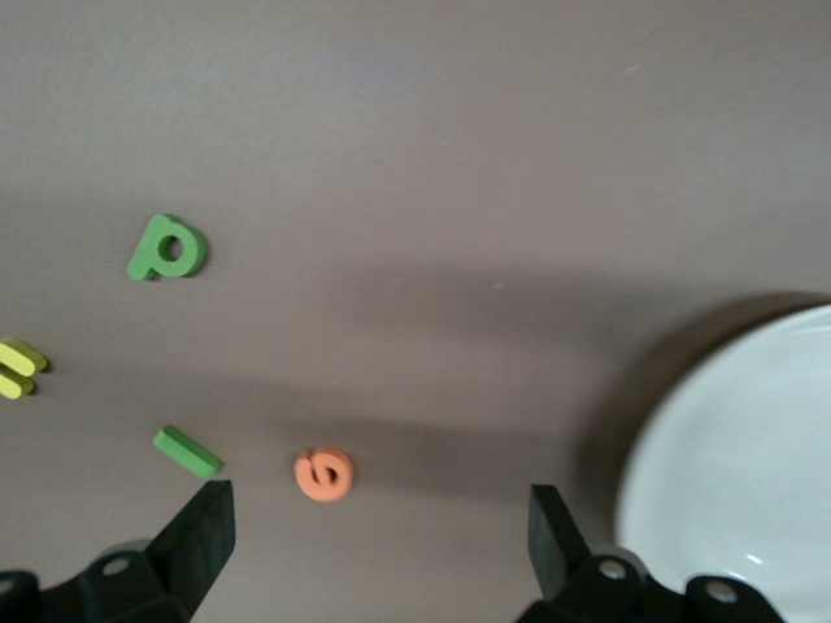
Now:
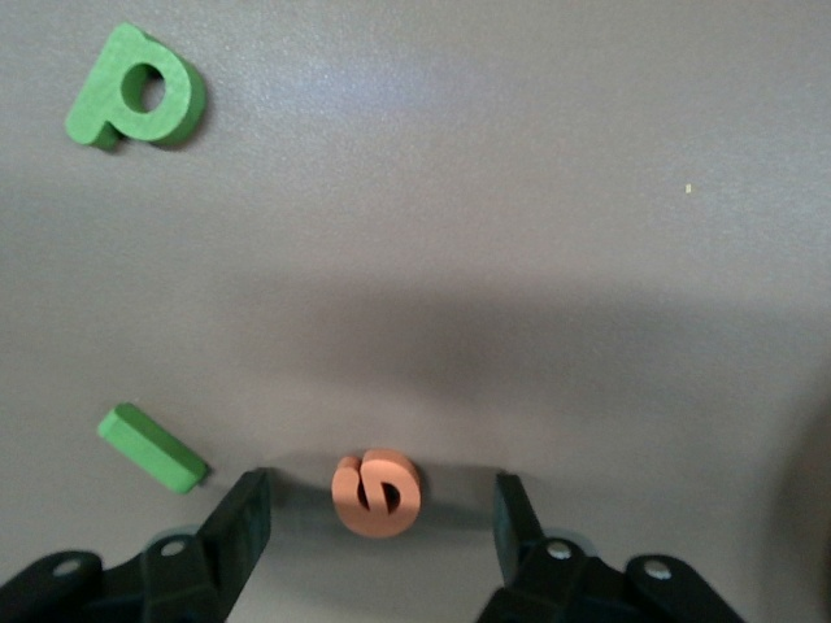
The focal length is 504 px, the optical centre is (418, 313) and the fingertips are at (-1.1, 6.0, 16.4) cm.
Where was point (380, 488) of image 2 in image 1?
[325, 470]
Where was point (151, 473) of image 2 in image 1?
[186, 467]
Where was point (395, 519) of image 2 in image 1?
[336, 489]
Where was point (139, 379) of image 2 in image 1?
[176, 410]
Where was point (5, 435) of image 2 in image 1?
[98, 447]
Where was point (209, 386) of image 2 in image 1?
[218, 412]
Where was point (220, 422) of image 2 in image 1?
[226, 434]
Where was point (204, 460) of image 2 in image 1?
[218, 457]
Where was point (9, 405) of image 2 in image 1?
[99, 429]
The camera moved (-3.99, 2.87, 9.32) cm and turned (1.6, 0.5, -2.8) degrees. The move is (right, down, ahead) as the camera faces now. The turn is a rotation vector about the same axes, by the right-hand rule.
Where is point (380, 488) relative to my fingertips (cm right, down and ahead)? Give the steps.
Match in image 1: (325, 470)
Lens distortion: small
With the camera's turn undone = (325, 470) rotated by (-1.6, -0.5, 2.8) degrees = (312, 481)
Parallax in x = 312 − 380 = -68 px
Pixels from centre = 312 − 418 = -106 px
Depth = (focal length × move right − pixels from centre × move ahead) ÷ parallax = (504 × (-3.99) − (-106) × 9.32) ÷ (-68) = (-2010.96 − (-987.92)) ÷ (-68) = -1023.04 ÷ (-68) = 15.0 cm
Right of the camera = (x − centre x) × depth ÷ focal length = (380 − 418) × 15.0 ÷ 504 = -1.1 cm
Down from the camera = (y − centre y) × depth ÷ focal length = (488 − 313) × 15.0 ÷ 504 = 5.2 cm
From the fingertips = (right, down, depth) − fingertips = (-1.1, 5.2, 15.0) − (-1.1, 6.0, 16.4) = (0.0, -0.8, -1.4) cm
Is that point where the fingertips would close? yes
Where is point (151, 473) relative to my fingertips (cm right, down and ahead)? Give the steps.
Match in image 1: (186, 467)
Lens distortion: small
With the camera's turn undone = (186, 467) rotated by (-1.6, -0.5, 2.8) degrees = (171, 471)
Parallax in x = 171 − 151 = 20 px
Pixels from centre = 171 − 418 = -247 px
Depth = (focal length × move right − pixels from centre × move ahead) ÷ parallax = (504 × (-3.99) − (-247) × 9.32) ÷ 20 = (-2010.96 − (-2302.04)) ÷ 20 = 291.08 ÷ 20 = 14.6 cm
Right of the camera = (x − centre x) × depth ÷ focal length = (151 − 418) × 14.6 ÷ 504 = -7.7 cm
Down from the camera = (y − centre y) × depth ÷ focal length = (473 − 313) × 14.6 ÷ 504 = 4.6 cm
From the fingertips = (right, down, depth) − fingertips = (-7.7, 4.6, 14.6) − (-1.1, 6.0, 16.4) = (-6.6, -1.4, -1.8) cm
Is that point where the fingertips would close? no
